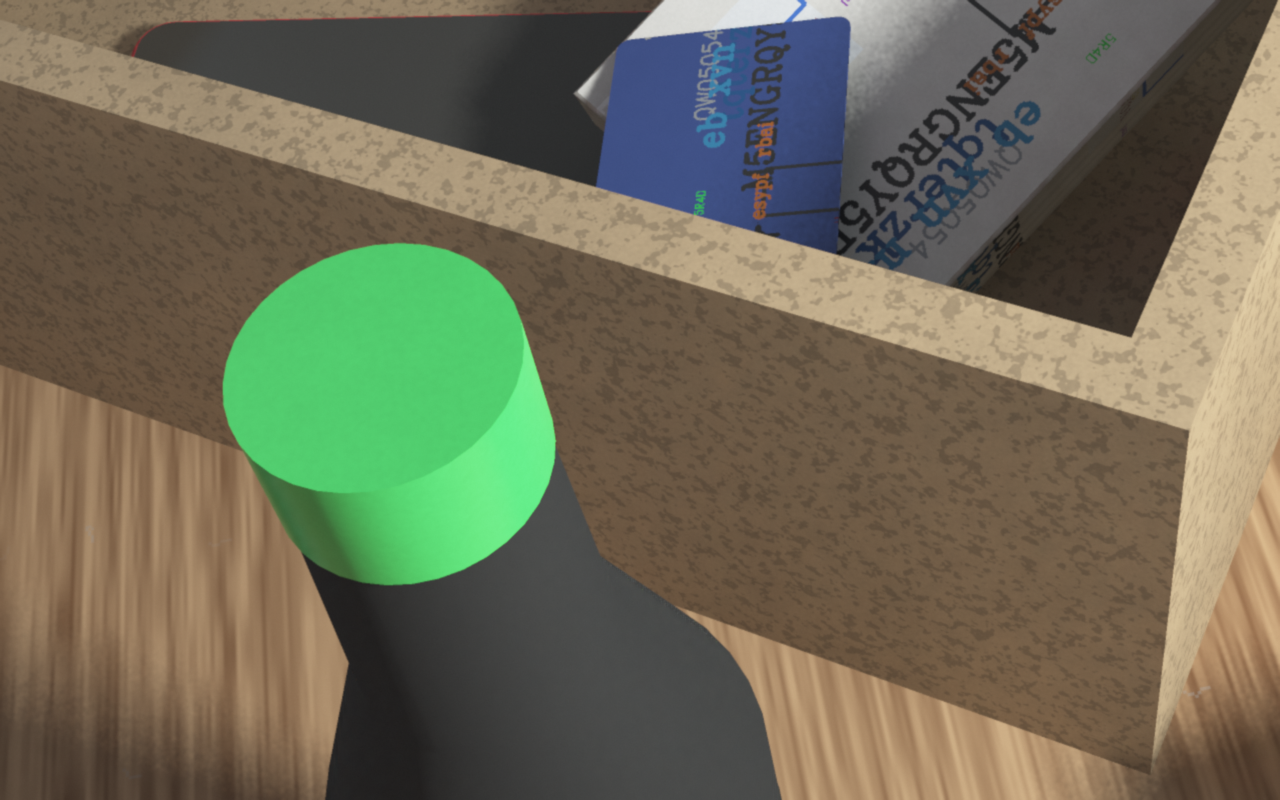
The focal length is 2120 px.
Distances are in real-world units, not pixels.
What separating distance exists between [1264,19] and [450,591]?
369mm

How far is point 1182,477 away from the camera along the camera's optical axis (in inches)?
12.98

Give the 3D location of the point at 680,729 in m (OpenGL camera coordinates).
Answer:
(0.005, -0.040, -0.257)

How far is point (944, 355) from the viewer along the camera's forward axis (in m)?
0.333

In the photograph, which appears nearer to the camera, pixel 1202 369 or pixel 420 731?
pixel 420 731

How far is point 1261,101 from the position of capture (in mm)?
354

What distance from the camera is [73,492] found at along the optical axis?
1.622ft

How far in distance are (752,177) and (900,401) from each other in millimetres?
115

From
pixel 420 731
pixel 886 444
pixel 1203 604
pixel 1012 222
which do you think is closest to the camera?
pixel 420 731

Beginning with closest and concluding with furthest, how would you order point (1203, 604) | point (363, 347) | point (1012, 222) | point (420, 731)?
point (363, 347) → point (420, 731) → point (1203, 604) → point (1012, 222)

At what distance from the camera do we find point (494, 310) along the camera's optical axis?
0.208 metres

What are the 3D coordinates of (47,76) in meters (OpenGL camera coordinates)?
(-0.112, 0.061, -0.401)

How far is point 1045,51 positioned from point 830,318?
0.149 meters

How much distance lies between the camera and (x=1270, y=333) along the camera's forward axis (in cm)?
38.1

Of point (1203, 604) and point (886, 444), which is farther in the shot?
point (1203, 604)

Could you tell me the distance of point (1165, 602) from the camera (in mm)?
361

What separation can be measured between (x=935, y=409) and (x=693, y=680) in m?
0.099

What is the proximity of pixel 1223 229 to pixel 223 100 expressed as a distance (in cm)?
17.9

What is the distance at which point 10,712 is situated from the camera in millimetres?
462

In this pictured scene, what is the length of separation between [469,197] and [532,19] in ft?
0.624

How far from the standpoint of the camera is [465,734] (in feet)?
0.777

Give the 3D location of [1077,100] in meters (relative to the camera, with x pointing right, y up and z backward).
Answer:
(0.094, 0.065, -0.458)

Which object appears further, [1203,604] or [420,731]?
[1203,604]
